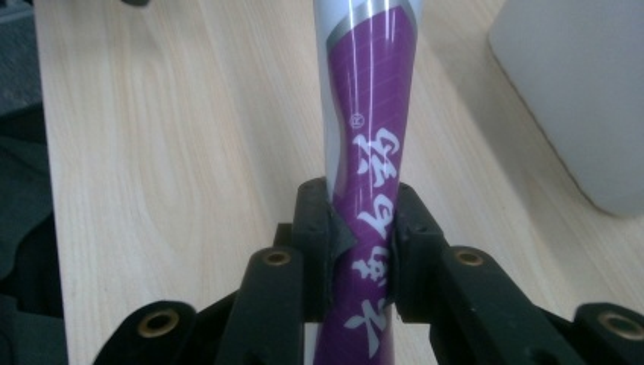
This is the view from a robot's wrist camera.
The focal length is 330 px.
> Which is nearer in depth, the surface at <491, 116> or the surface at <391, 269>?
The surface at <391, 269>, I think.
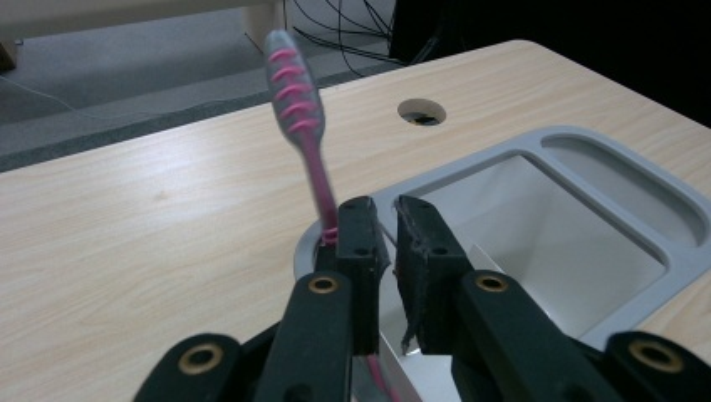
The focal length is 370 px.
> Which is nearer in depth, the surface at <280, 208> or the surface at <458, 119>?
The surface at <280, 208>, I think.
